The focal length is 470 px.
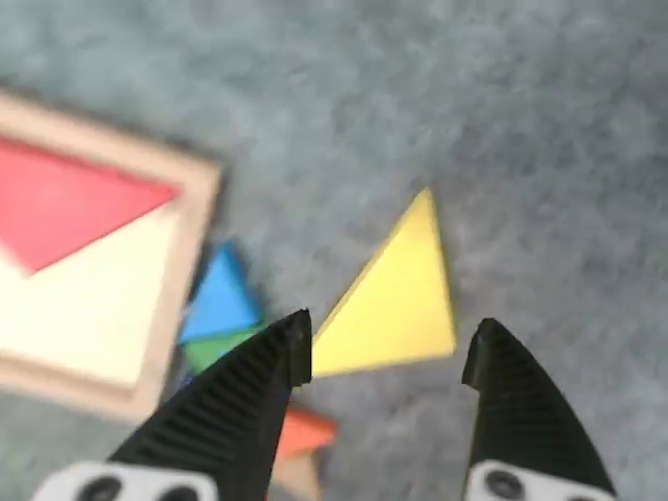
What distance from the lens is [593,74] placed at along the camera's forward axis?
14.6cm

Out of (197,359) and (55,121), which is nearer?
(55,121)

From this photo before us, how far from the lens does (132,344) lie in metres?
0.189

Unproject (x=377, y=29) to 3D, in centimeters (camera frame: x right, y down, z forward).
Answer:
(1.5, -6.4, 14.1)

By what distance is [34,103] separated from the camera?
0.149 m

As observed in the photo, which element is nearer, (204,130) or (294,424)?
(204,130)

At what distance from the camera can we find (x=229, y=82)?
0.487 feet

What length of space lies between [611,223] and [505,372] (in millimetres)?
97

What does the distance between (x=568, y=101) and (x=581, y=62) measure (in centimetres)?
1.2

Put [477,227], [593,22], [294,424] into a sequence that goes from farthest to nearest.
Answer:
[294,424] → [477,227] → [593,22]

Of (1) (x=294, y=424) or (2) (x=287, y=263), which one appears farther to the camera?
(1) (x=294, y=424)

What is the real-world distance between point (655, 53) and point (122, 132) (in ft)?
0.550

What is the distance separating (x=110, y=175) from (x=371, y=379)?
12.6 centimetres

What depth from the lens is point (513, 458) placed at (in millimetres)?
78

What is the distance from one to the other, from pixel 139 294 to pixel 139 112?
6.7 cm

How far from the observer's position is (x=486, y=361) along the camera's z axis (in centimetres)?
10.3

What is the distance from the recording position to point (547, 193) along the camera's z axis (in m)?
0.162

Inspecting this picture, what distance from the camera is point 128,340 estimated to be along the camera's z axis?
188 mm

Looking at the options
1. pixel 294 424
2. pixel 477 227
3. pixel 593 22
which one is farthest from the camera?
pixel 294 424

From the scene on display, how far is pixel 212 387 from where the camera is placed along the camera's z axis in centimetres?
9.4

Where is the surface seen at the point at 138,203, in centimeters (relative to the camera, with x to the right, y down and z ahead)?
(-6.3, -1.4, 15.9)

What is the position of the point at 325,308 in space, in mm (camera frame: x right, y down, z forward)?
(-1, 25, 183)

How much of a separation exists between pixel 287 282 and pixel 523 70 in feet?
0.348
